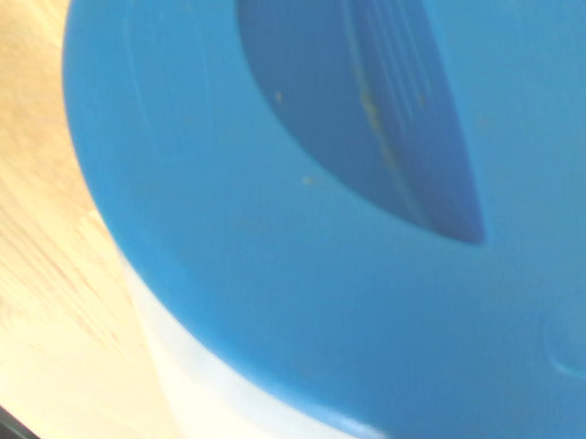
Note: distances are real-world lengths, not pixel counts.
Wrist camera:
point (6, 384) ↔ point (54, 130) distance	154 millimeters
depth of point (42, 45)	303 millimeters
point (6, 384) depth	387 millimeters
point (54, 130) depth	323 millimeters
viewer distance to point (65, 213)	344 millimeters
camera-to-point (17, 212) distance	339 millimeters
